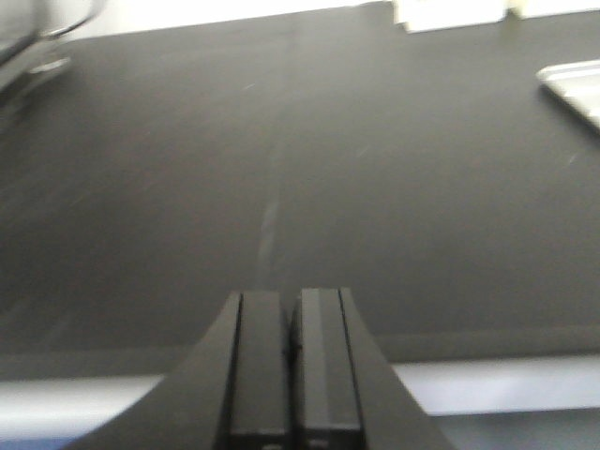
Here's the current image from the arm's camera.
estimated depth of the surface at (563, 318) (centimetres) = 24.7
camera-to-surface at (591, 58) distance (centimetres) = 51.4
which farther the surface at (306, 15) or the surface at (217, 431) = surface at (306, 15)
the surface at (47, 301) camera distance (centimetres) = 30.4
